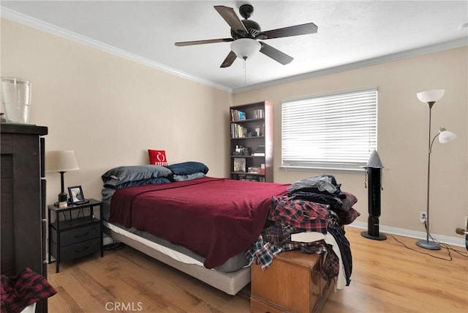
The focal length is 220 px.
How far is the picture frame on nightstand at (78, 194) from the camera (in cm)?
250.4
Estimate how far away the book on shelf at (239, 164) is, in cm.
463.3
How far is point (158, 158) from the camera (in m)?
3.39
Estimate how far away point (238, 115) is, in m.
4.54
